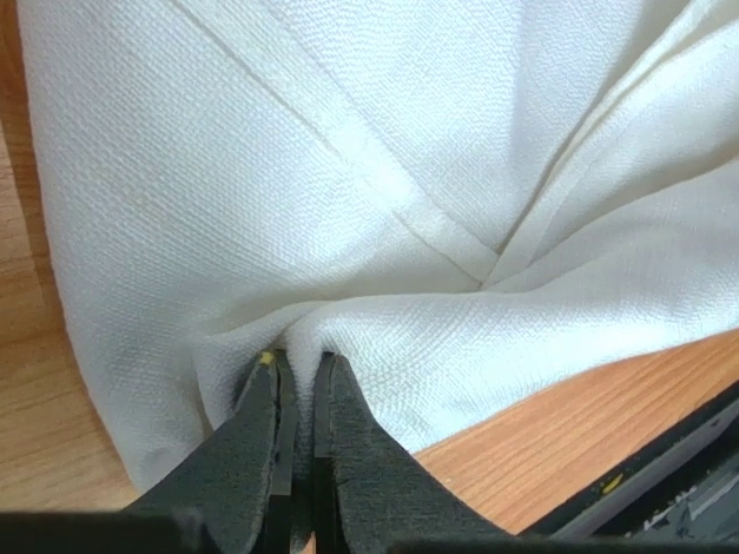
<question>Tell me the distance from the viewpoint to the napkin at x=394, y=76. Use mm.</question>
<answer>160 mm.</answer>
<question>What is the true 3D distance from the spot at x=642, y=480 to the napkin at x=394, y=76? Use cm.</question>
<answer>23.0 cm.</answer>
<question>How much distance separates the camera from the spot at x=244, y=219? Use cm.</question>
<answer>14.1 cm.</answer>
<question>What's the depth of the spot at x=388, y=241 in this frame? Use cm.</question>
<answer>17.0 cm.</answer>
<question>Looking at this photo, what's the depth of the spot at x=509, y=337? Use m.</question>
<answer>0.172 m.</answer>
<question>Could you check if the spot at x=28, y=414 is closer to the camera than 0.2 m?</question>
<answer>Yes.</answer>
